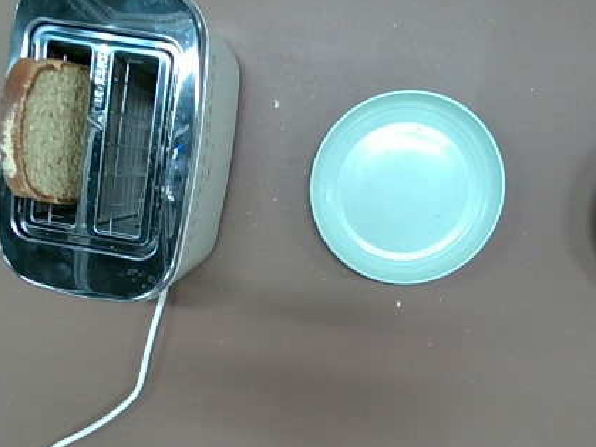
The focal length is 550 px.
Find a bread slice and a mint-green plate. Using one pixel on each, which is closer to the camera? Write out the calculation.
Bread slice: at (44, 93), depth ≈ 38.9 cm
Mint-green plate: at (408, 171), depth ≈ 57.8 cm
Comparison: 38.9 < 57.8
Closer to the camera: bread slice
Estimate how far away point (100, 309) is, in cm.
63.4
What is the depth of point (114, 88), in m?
0.42
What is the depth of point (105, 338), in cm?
63.9
